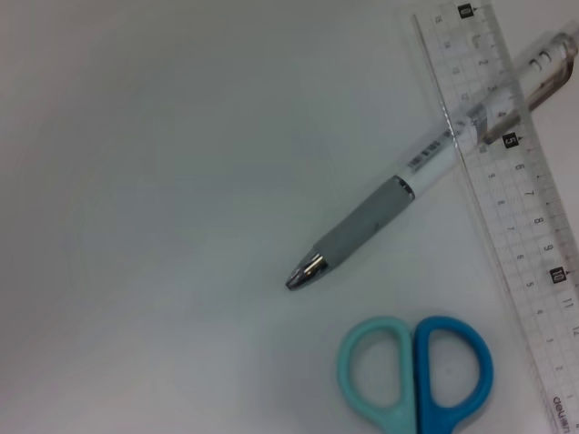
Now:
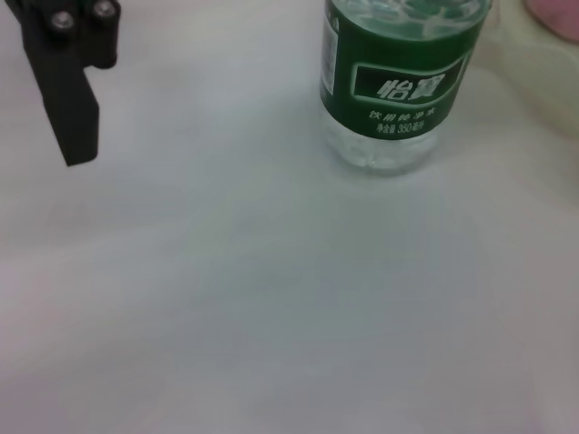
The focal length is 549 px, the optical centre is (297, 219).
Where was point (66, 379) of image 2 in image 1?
[94, 32]
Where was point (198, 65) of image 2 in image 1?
out of view
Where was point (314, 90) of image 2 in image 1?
out of view
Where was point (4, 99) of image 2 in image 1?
out of view
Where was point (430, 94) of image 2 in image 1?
out of view
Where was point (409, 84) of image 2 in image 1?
out of view
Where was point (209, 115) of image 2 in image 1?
out of view
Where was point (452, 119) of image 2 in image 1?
out of view
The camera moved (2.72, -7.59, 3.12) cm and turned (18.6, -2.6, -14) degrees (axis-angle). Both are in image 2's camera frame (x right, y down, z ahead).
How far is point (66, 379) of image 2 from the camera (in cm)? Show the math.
Same point in image 1: (94, 32)
Lens distortion: small
With the camera's turn undone = (94, 32) rotated by (-18.6, 2.6, 14) degrees = (160, 180)
Shift in y = 180 - 379 = -199 px
Pixels from centre = 180 - 219 = -39 px
Depth = (focal length × move down - pixels from centre × move ahead) / shift = (549 × (-7.59) - (-39) × 3.12) / (-199) = (-4166.91 - (-121.68)) / (-199) = -4045.23 / (-199) = 20.3 cm
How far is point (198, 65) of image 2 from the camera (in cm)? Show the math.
Same point in image 1: out of view, so can't triangulate
Depth ≈ 29.0 cm
